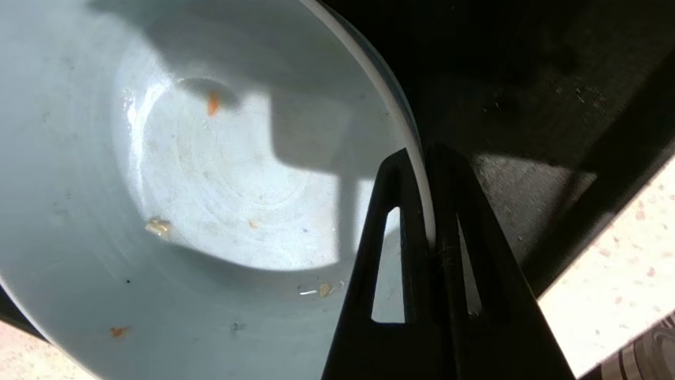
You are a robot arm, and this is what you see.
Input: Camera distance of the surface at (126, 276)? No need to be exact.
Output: around 0.18 metres
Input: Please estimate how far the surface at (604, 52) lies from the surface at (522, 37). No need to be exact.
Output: around 0.02 metres
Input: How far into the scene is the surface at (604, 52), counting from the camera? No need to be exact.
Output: around 0.13 metres
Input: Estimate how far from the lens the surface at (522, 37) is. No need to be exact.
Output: around 0.14 metres
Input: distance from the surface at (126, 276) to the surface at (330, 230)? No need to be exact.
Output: around 0.07 metres
